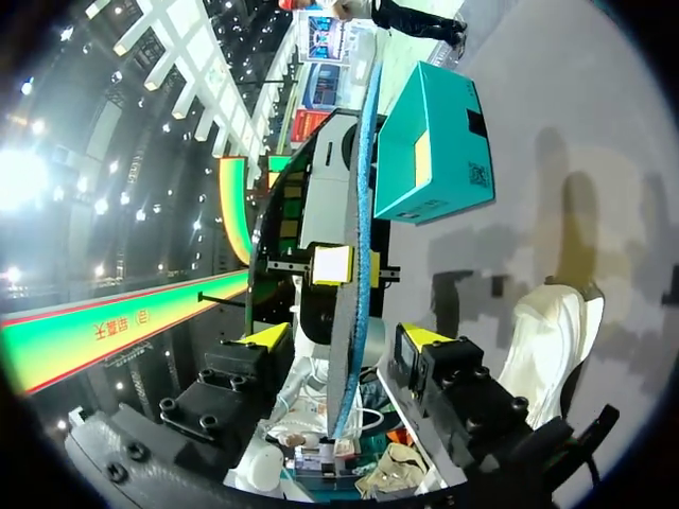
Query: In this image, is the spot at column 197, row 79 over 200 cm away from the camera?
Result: Yes
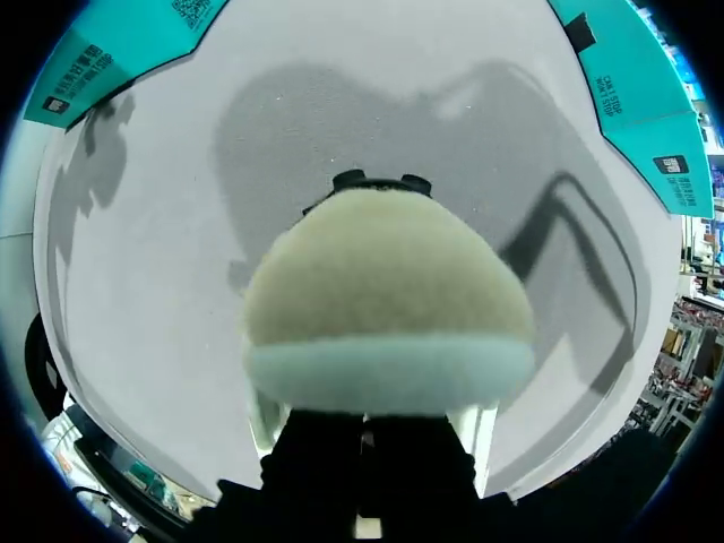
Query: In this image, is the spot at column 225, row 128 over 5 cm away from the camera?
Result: Yes
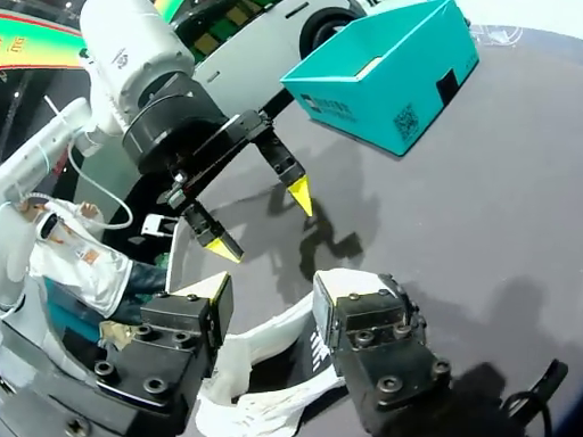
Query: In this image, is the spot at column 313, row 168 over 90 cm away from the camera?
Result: No
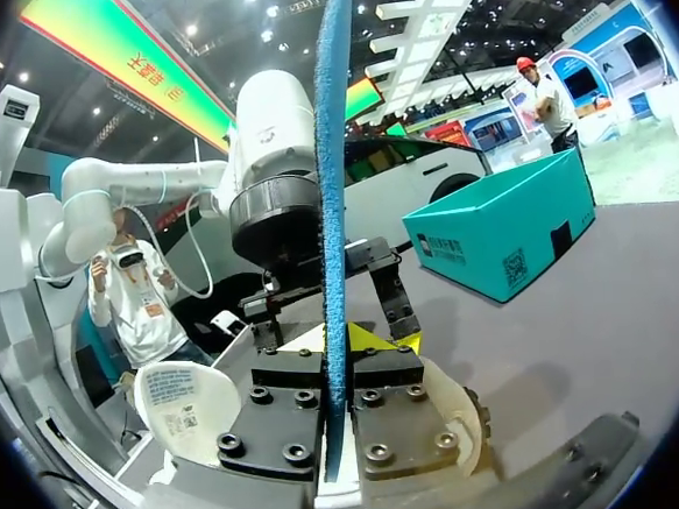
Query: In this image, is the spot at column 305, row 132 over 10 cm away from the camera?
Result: Yes
